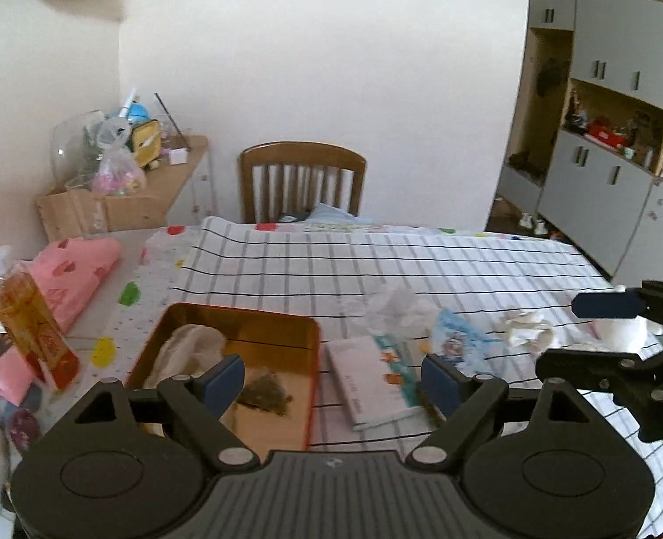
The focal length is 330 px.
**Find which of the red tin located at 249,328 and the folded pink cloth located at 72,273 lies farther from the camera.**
the folded pink cloth

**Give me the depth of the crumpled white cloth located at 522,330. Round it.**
approximately 41 centimetres

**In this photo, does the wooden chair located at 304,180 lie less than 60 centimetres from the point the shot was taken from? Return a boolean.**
false

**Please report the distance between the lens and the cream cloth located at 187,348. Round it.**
approximately 32 centimetres

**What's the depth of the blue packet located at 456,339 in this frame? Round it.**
approximately 37 centimetres

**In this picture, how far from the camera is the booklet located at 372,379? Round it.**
approximately 34 centimetres

